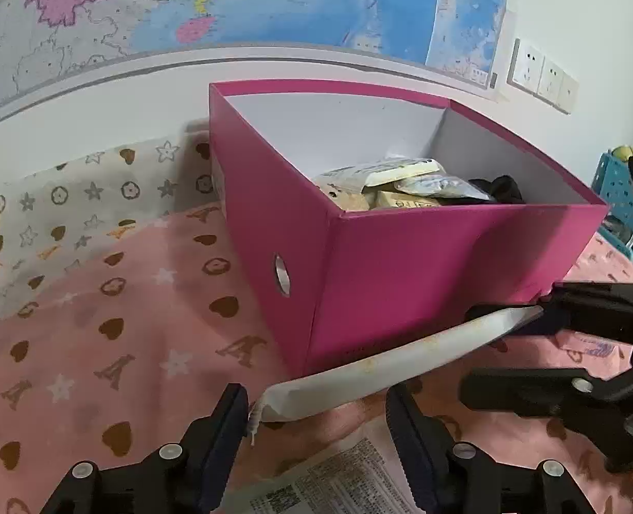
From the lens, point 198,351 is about 16.2 cm away.
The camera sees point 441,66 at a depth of 34.8 cm.
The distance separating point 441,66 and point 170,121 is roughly 33.9 cm.
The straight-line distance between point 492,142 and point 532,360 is 25.0 cm.
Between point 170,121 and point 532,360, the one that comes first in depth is point 532,360.
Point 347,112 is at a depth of 31.6 cm.
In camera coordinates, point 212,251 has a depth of 23.4 cm.
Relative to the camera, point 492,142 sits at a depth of 31.2 cm.
